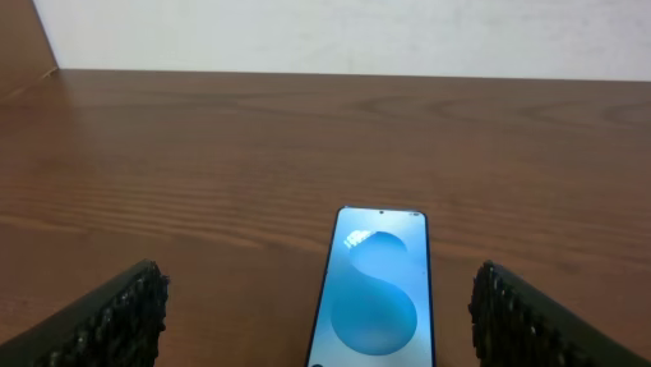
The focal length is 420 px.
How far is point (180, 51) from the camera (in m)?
0.637
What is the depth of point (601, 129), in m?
0.460
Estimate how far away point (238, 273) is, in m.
0.311
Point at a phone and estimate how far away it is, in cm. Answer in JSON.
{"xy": [372, 333], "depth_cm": 25.5}
